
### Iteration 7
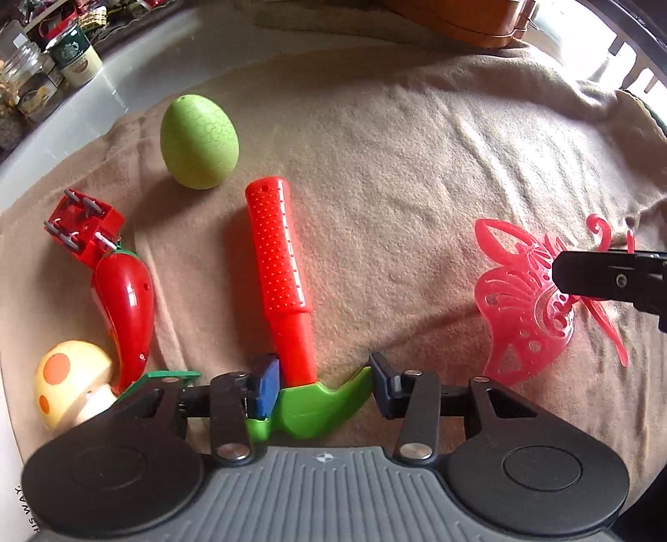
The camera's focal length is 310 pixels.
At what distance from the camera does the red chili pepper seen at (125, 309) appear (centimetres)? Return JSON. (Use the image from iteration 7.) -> {"result_cm": 14.4}
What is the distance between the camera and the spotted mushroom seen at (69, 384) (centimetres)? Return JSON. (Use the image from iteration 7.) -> {"result_cm": 11.2}

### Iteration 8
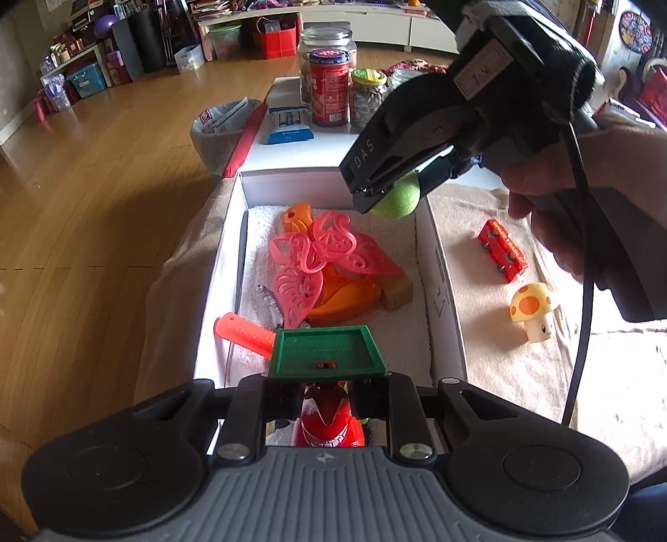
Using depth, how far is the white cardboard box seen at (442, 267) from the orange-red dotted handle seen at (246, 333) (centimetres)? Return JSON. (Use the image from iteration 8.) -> {"result_cm": 17.8}
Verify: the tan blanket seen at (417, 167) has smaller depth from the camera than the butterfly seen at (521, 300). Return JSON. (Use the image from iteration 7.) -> {"result": false}

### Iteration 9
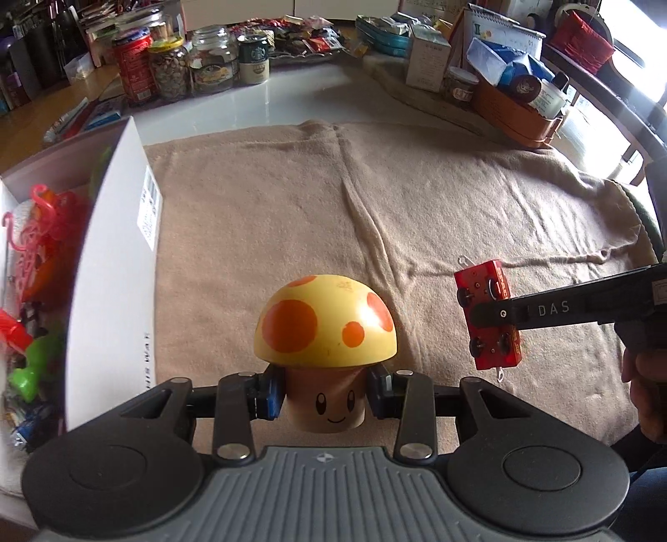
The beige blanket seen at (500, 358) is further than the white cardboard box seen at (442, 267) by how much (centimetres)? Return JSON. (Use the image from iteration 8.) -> {"result_cm": 6.7}
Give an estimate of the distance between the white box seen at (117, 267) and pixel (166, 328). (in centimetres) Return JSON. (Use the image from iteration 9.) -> {"result_cm": 8.1}
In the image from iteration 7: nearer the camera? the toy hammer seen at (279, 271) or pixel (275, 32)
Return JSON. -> {"result": "toy hammer seen at (279, 271)"}
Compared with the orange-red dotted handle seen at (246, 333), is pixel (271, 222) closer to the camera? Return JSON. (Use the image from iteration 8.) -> {"result": false}
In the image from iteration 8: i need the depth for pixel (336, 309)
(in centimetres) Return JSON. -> {"result_cm": 28.6}
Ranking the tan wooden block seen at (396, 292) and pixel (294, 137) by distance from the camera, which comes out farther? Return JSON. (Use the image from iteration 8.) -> {"result": "pixel (294, 137)"}
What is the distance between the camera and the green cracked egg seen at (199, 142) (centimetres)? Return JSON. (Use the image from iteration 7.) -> {"result_cm": 15.1}
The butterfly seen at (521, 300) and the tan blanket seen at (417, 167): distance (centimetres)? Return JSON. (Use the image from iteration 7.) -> {"result_cm": 11.6}
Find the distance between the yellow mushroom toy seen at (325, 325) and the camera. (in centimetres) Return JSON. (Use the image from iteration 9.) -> {"result_cm": 11.0}
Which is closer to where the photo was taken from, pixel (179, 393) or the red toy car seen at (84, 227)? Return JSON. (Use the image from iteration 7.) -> {"result": "pixel (179, 393)"}
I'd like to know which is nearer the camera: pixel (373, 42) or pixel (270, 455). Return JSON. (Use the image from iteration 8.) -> {"result": "pixel (270, 455)"}
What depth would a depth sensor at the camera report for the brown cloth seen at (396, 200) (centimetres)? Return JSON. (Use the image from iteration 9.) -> {"result_cm": 34.4}
